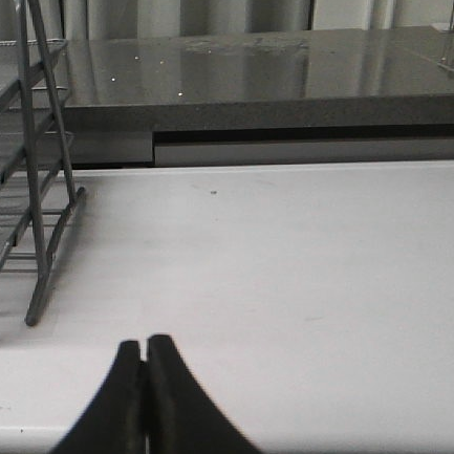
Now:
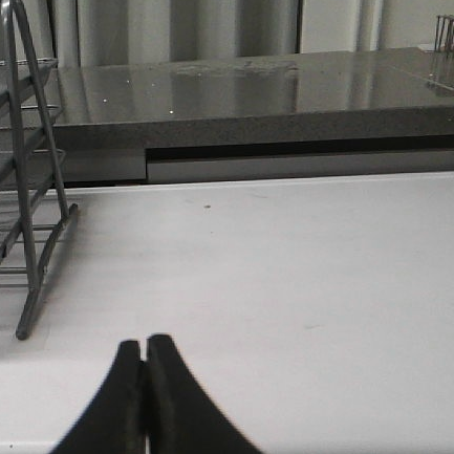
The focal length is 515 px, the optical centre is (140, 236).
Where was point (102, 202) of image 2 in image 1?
[109, 186]
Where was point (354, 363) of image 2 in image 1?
[353, 357]
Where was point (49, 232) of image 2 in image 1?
[58, 216]
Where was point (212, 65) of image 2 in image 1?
[222, 41]
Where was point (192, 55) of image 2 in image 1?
[202, 28]
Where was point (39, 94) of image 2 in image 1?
[49, 79]
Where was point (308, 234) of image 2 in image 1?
[313, 223]
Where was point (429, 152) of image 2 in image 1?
[437, 140]
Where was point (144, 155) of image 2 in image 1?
[151, 138]
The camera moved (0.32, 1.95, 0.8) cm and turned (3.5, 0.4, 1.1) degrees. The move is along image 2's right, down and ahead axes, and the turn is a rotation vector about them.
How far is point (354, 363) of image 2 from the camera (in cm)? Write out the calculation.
Match in image 1: (353, 357)
Lens distortion: small
With the camera's turn undone = (353, 357) rotated by (-3.5, -0.4, -1.1) degrees = (355, 386)
Disparity in y = 386 - 363 = 23 px
Pixels from centre = 386 - 236 = 150 px
Depth = (focal length × move down - pixels from centre × move ahead) / disparity = (515 × 1.95 - 150 × 0.8) / 23 = (1004.25 - 120) / 23 = 884.25 / 23 = 38.4 cm
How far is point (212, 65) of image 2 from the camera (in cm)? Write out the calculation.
Match in image 1: (222, 41)
Lens distortion: small
With the camera's turn undone = (222, 41) rotated by (-3.5, -0.4, -1.1) degrees = (213, 75)
Disparity in y = 75 - 65 = 10 px
Pixels from centre = 75 - 236 = -161 px
Depth = (focal length × move down - pixels from centre × move ahead) / disparity = (515 × 1.95 - (-161) × 0.8) / 10 = (1004.25 - (-128.8)) / 10 = 1133.05 / 10 = 113.3 cm
